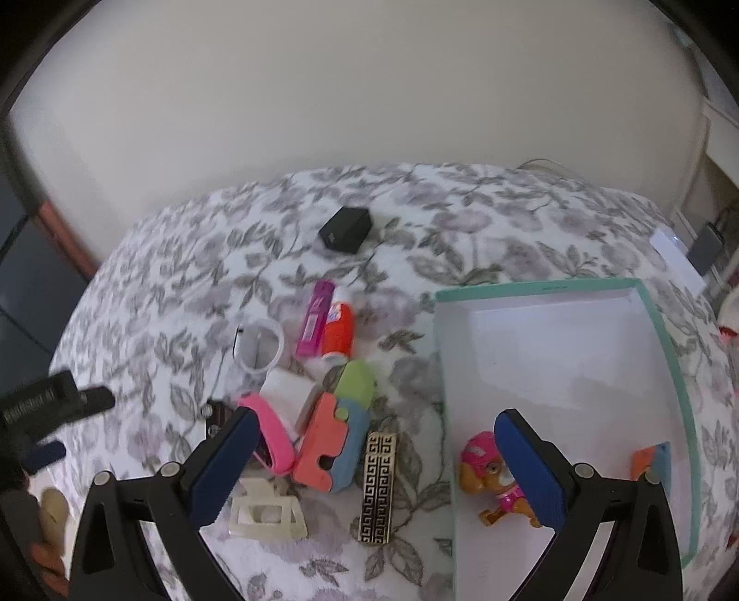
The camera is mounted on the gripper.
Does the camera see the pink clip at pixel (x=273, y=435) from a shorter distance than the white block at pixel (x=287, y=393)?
yep
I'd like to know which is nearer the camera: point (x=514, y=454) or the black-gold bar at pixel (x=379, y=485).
point (x=514, y=454)
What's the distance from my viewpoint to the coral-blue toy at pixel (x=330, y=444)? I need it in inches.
7.5
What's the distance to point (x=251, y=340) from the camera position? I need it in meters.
0.252
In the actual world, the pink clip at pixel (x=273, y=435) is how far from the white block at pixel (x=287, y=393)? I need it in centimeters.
3.7
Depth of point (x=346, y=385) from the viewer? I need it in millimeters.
218
